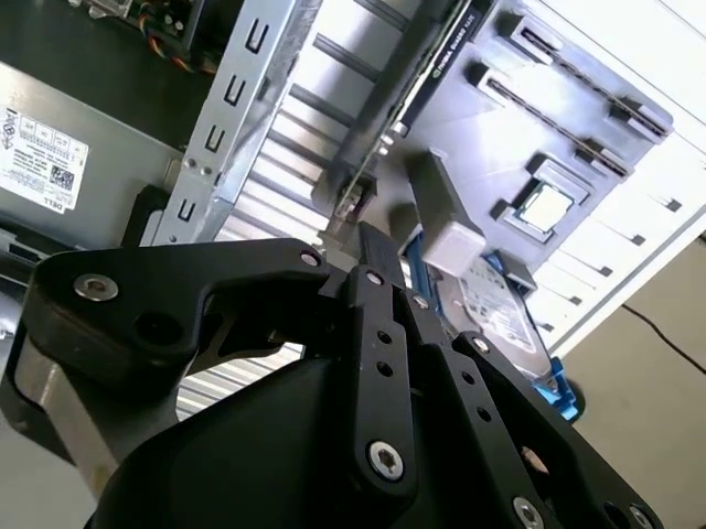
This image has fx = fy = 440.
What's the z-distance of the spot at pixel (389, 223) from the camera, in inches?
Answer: 15.0 inches.
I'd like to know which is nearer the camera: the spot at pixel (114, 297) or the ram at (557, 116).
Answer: The spot at pixel (114, 297).
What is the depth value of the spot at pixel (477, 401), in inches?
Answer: 3.3 inches.
